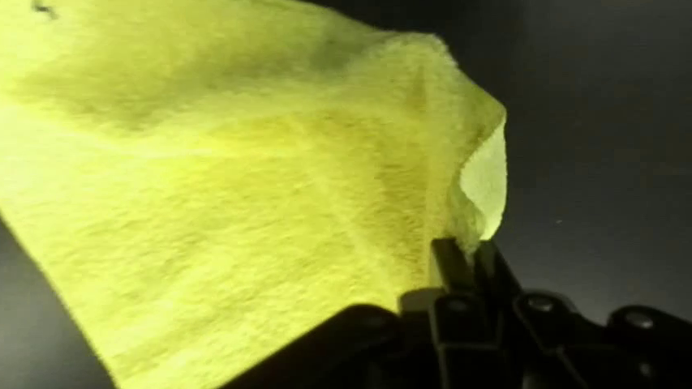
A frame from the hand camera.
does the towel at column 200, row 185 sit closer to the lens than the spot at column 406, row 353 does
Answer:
no
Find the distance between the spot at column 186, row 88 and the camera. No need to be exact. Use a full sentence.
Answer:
The depth at the spot at column 186, row 88 is 24 cm.
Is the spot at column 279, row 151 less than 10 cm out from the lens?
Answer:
no
